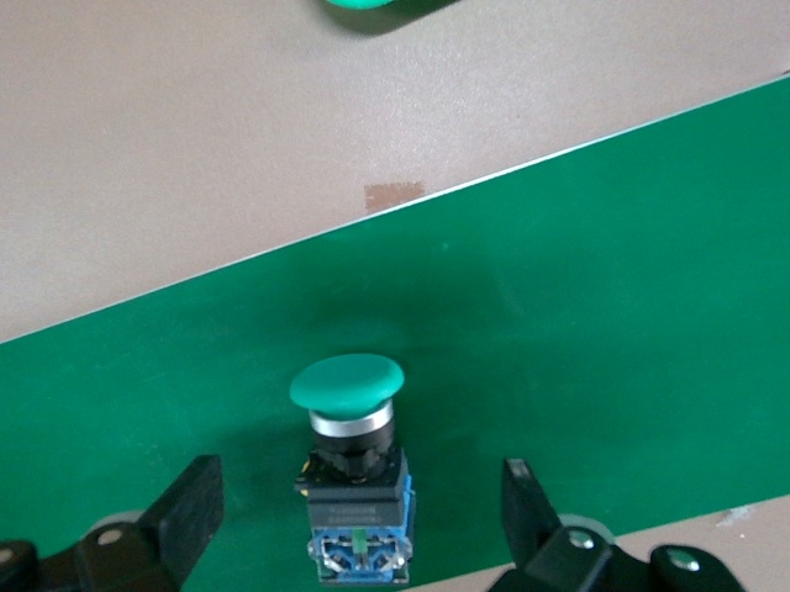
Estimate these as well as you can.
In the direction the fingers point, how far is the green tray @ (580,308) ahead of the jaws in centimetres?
roughly 1.0 cm
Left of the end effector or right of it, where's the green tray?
right
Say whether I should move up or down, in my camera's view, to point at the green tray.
up
